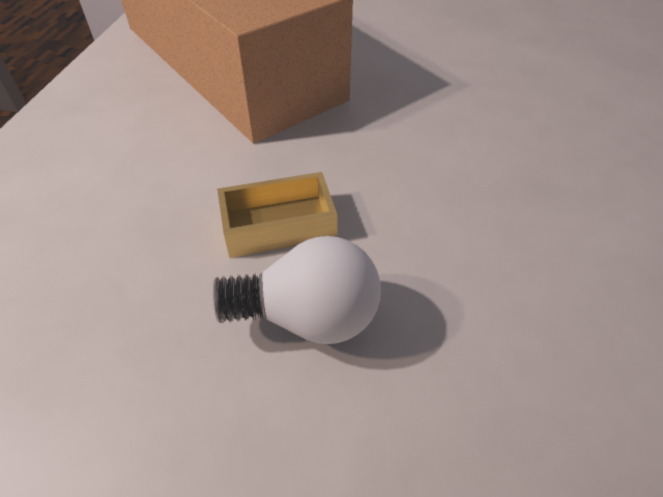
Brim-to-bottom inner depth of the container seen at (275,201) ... 2 centimeters
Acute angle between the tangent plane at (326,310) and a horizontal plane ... 56°
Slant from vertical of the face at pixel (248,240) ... 0°
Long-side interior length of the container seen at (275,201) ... 6 centimeters
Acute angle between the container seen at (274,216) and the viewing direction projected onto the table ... 76°
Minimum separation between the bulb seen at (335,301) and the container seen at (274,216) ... 3 centimeters
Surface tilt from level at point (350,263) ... 25°
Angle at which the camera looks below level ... 50°
